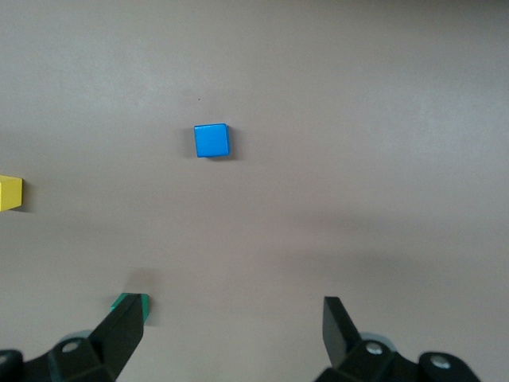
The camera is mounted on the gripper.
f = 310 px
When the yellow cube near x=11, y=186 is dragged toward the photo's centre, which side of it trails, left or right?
Left

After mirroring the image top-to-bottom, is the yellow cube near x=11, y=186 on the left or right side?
Left

